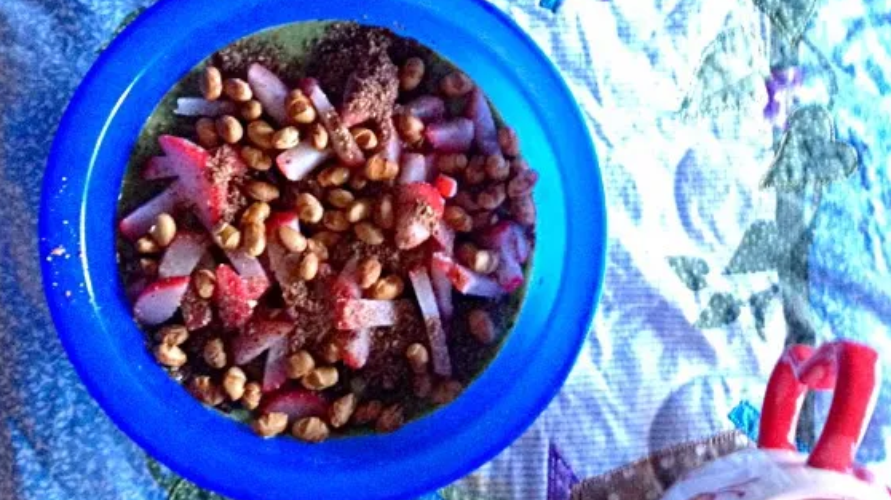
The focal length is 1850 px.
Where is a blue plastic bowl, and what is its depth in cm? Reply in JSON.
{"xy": [107, 162], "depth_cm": 57.8}
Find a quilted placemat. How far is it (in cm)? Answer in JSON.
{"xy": [696, 111], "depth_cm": 64.8}
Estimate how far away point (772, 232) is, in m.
0.65
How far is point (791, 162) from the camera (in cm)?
65.3
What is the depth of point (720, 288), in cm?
64.8
